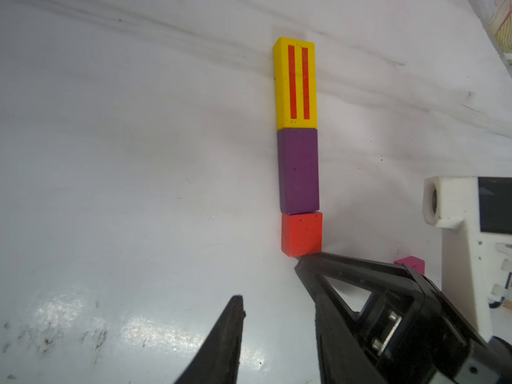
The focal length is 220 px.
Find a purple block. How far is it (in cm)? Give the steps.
Location: (298, 170)
Edge pixels: (278, 171), (317, 170)
Size in pixels = sqrt((317 - 278)^2 + (171 - 170)^2) = 39 px
Physical size: about 3.0 cm
Distance from the camera = focal length * physical size / size in pixels = 220 * 3.0 / 39 = 16.9 cm
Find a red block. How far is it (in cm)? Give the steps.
Location: (300, 239)
Edge pixels: (302, 213), (302, 255)
Size in pixels = 255 - 213 = 42 px
Physical size: about 3.0 cm
Distance from the camera = focal length * physical size / size in pixels = 220 * 3.0 / 42 = 15.7 cm
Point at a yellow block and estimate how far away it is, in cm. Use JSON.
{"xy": [294, 52], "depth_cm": 15.2}
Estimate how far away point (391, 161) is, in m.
0.215
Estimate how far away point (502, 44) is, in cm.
31.0
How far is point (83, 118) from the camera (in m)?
0.120
